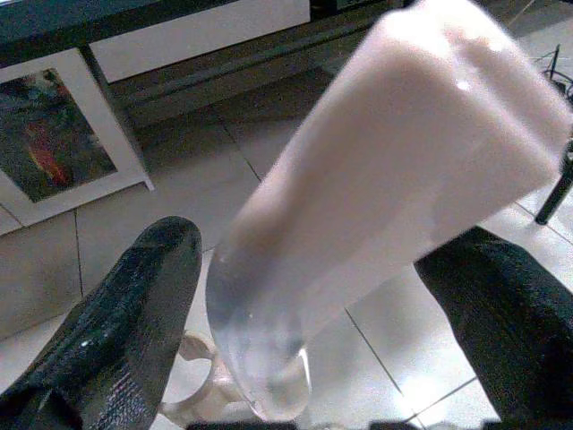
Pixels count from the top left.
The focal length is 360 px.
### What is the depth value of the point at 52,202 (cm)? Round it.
95 centimetres

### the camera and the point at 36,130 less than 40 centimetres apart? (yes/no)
no

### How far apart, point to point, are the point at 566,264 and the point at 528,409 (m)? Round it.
0.88 metres

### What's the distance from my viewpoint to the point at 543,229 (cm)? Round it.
81 centimetres

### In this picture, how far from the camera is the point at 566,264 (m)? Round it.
0.75 metres

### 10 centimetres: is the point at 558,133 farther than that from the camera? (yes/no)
no

